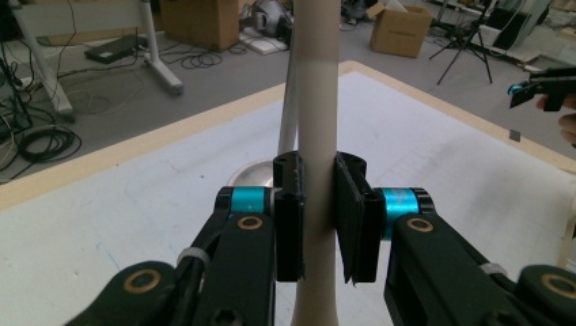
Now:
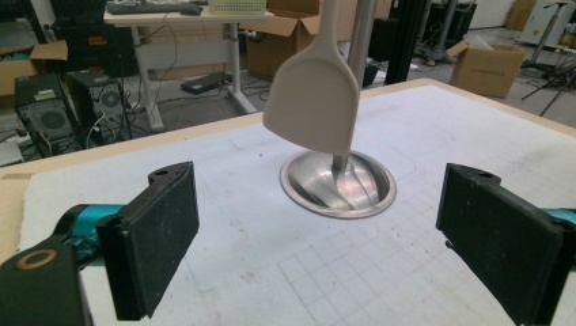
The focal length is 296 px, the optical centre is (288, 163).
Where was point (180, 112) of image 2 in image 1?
[89, 87]
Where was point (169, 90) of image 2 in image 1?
[70, 59]
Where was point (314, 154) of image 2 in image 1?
[255, 170]
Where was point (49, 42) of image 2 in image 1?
out of view
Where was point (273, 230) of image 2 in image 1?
hidden
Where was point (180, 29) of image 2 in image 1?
out of view
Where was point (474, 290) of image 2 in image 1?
hidden
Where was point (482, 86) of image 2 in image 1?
[398, 46]
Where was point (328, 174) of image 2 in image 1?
hidden
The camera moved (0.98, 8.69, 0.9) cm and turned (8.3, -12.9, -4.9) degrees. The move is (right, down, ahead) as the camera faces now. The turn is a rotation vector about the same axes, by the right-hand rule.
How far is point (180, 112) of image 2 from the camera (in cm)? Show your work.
Same point in image 1: (89, 87)
Lens distortion: small
With the camera's turn undone = (89, 87) rotated by (-8.3, 12.9, 4.9) degrees = (182, 125)
Shift in y = 125 - 112 = 13 px
Pixels from centre = 125 - 163 = -38 px
Depth = (focal length * move down - pixels from centre * move ahead) / shift = (296 * 8.69 - (-38) * 0.9) / 13 = (2572.24 - (-34.2)) / 13 = 2606.44 / 13 = 200.5 cm
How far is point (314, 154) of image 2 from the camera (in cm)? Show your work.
Same point in image 1: (255, 170)
Lens distortion: small
With the camera's turn undone = (255, 170) rotated by (-8.3, 12.9, 4.9) degrees = (320, 213)
Shift in y = 213 - 154 = 59 px
Pixels from centre = 213 - 163 = 50 px
Depth = (focal length * move down - pixels from centre * move ahead) / shift = (296 * 8.69 - 50 * 0.9) / 59 = (2572.24 - 45) / 59 = 2527.24 / 59 = 42.8 cm
